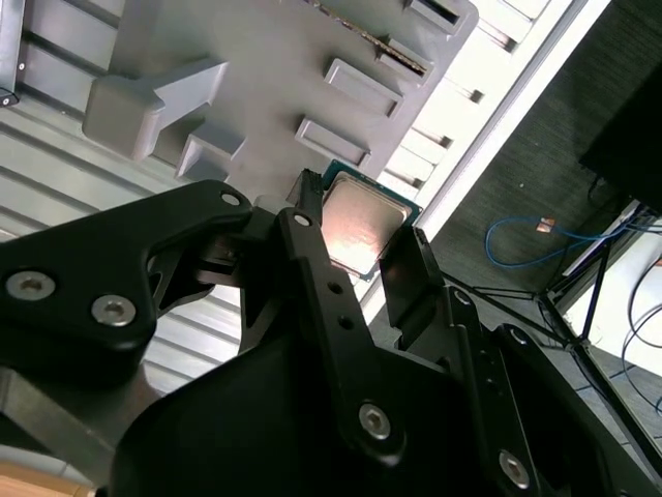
Operator: What is the distance between the camera and the point at [147, 264]? Measure in m. Reply in plain English.
Robot: The point at [147, 264] appears at a camera distance of 0.076 meters.
Operator: Compute the depth of the point at [21, 70] in camera coordinates. Measure in m. Reply in plain English.
Robot: The scene depth at the point at [21, 70] is 0.307 meters.
Operator: Distance of the point at [88, 176] from the lens? Measure in m. Reply in plain English.
Robot: Along the camera's viewing axis, the point at [88, 176] is 0.348 meters out.
Operator: So how far away from us is the point at [647, 180] in this picture? Measure in m. Reply in plain English.
Robot: The z-distance from the camera to the point at [647, 180] is 0.955 meters.
Operator: i need the depth for the point at [512, 165]
Measure in m. Reply in plain English.
Robot: The picture puts the point at [512, 165] at a depth of 1.193 meters.
